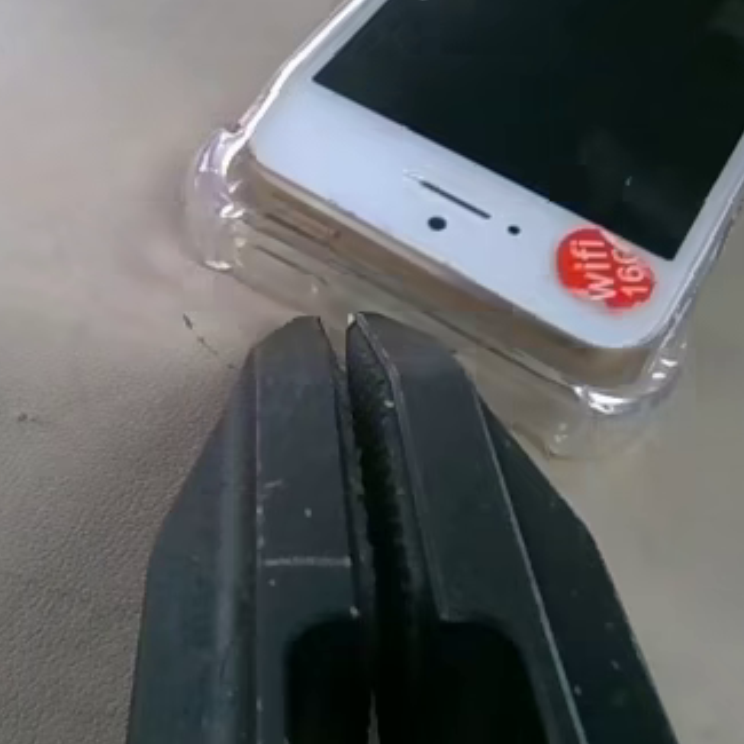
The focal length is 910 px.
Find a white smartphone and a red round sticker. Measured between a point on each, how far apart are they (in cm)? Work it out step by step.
White smartphone: at (543, 104), depth ≈ 11.6 cm
Red round sticker: at (600, 271), depth ≈ 10.1 cm
Offset in the image plane ≈ 2.2 cm
Depth offset = 11.6 − 10.1 = 1.5 cm
Distance = √(offset in the image plane² + depth offset²) = √(2.2² + 1.5²) = 2.7 cm
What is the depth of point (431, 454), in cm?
6.7
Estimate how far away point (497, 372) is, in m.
0.105
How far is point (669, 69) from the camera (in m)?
0.120
